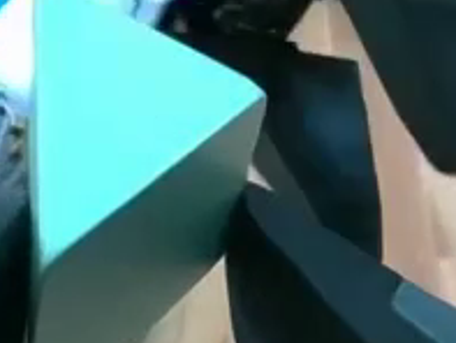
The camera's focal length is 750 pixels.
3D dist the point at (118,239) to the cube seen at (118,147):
1.1 cm.
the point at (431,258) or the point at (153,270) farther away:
The point at (431,258).
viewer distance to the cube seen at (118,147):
9.2 cm.
